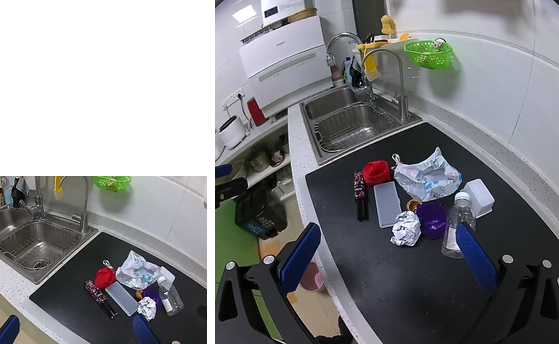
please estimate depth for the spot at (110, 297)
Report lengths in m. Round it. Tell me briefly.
About 0.38 m.
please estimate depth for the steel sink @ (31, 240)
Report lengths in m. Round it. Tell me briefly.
About 0.66 m.
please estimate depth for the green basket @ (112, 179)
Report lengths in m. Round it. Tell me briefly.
About 0.43 m.
